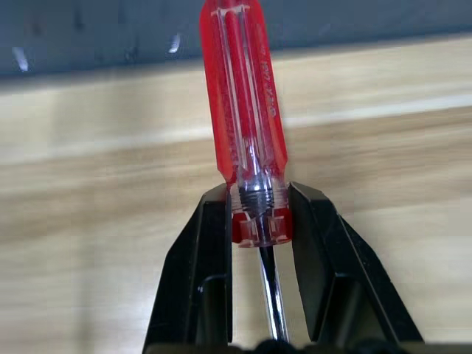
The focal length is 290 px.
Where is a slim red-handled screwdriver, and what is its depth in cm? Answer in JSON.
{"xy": [243, 110], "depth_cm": 10.4}
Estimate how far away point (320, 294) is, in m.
0.068
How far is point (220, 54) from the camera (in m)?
0.109
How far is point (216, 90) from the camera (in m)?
0.109
